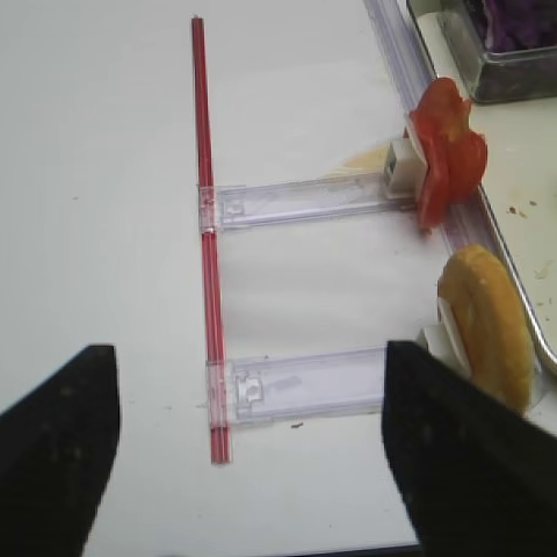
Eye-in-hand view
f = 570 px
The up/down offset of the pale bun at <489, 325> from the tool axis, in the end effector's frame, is 6 centimetres down.
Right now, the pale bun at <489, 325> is 18 centimetres from the gripper tips.
